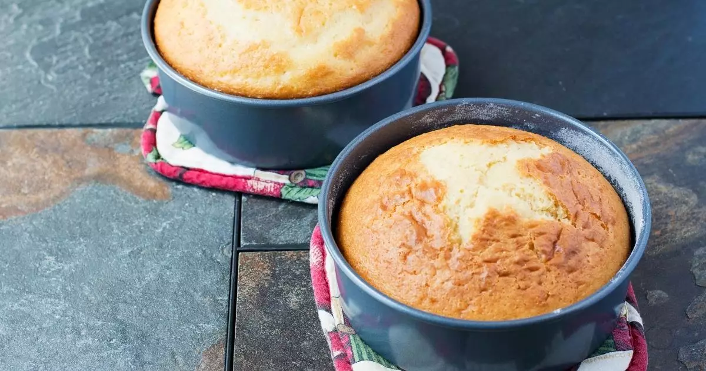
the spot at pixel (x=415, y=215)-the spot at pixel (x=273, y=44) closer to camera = the spot at pixel (x=415, y=215)
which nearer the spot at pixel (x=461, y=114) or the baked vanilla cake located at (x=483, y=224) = the baked vanilla cake located at (x=483, y=224)
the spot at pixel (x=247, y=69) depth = 0.841 m
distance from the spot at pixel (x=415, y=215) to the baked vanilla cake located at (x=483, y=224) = 0.044 m
